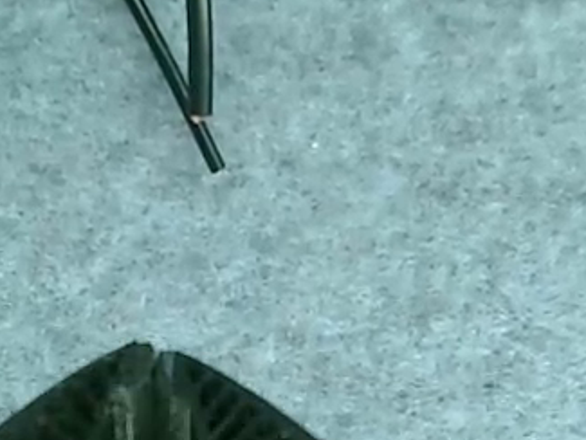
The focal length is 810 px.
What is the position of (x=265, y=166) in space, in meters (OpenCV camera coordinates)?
(-0.006, -0.011, 0.174)

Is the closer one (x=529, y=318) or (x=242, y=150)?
(x=242, y=150)

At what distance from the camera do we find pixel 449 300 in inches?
7.58

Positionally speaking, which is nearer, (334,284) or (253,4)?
(253,4)

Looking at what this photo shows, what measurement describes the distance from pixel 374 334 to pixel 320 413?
0.03 metres

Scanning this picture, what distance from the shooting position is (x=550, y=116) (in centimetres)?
17.5

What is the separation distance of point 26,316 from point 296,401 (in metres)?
0.07

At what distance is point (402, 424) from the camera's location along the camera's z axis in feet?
0.68

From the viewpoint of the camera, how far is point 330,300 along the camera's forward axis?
190mm

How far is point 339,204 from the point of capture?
0.589ft

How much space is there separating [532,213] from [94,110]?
9.7cm

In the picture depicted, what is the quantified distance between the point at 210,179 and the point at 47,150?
0.04 metres

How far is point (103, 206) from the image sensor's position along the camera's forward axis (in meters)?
0.17

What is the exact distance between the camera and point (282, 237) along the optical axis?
182mm

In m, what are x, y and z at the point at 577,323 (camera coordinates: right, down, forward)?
(0.066, 0.024, 0.198)

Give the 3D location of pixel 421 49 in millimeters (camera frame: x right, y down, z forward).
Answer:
(25, -34, 166)

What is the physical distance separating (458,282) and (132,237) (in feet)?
0.25

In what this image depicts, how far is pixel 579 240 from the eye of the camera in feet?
0.62

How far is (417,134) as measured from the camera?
0.17m

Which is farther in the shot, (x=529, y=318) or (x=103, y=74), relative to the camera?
(x=529, y=318)

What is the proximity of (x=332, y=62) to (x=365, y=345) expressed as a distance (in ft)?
0.23
